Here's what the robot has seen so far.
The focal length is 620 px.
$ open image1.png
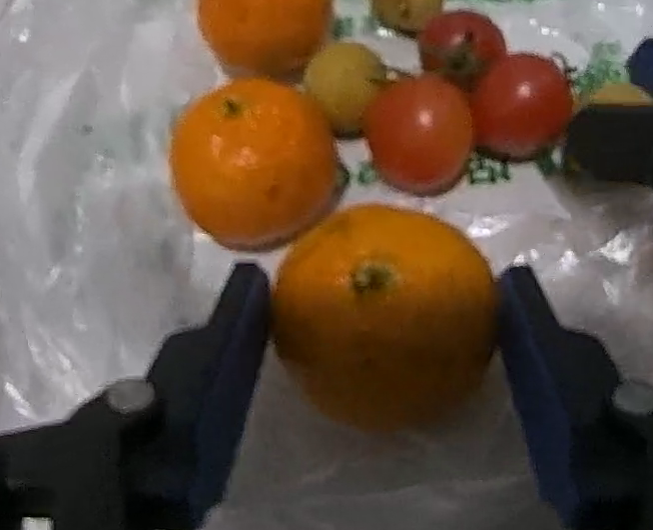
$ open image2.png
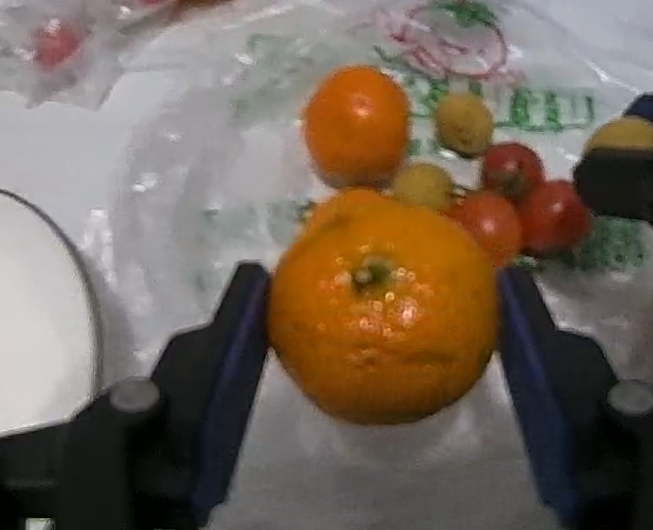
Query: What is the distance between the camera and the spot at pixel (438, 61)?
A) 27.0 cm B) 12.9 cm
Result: A) 27.0 cm
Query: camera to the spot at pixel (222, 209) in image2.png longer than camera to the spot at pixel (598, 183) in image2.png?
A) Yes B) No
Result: A) Yes
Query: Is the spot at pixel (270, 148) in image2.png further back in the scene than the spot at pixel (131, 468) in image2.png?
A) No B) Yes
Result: B) Yes
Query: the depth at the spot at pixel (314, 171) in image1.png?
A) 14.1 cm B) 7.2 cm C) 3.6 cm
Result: A) 14.1 cm
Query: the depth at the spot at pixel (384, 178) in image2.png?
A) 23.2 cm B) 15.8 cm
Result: A) 23.2 cm
